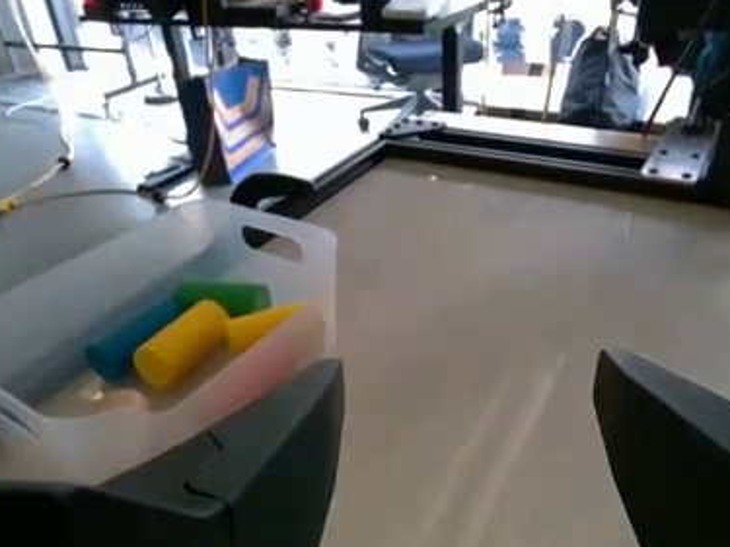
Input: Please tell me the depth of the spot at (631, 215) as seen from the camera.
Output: 55.6 cm
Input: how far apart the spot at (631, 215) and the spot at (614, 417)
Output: 50.9 cm
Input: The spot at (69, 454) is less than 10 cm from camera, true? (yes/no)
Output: no
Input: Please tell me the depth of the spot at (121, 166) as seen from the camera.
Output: 322.9 cm
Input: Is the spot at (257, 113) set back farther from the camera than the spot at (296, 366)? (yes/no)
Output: yes
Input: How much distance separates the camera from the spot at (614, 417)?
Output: 9.5 cm
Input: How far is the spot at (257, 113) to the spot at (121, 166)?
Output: 76.5 cm
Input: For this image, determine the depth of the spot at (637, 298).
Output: 44.9 cm
